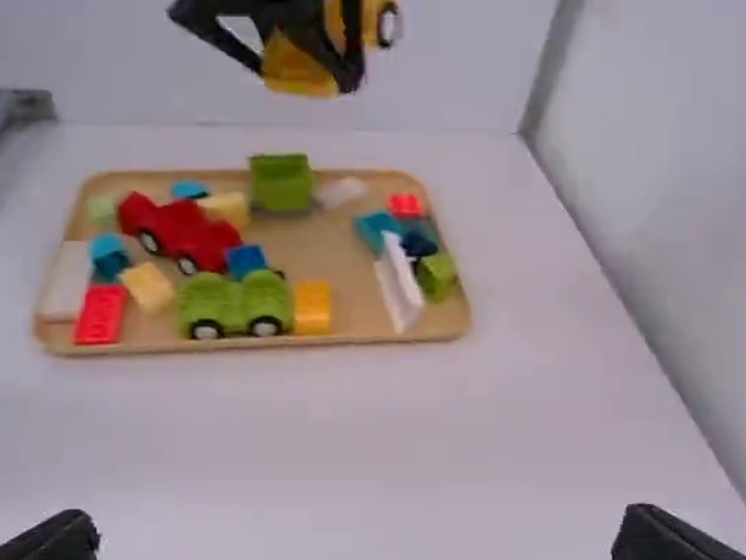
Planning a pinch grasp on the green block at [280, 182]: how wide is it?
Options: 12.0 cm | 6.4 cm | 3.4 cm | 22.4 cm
6.4 cm
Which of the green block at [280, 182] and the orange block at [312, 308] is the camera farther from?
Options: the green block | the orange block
the green block
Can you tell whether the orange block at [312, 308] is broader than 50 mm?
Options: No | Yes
No
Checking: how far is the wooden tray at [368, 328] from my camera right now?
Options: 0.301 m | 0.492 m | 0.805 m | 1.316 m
0.492 m
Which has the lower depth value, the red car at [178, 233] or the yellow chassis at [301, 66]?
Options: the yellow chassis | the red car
the yellow chassis
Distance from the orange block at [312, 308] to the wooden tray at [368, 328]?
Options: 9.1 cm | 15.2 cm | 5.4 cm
5.4 cm
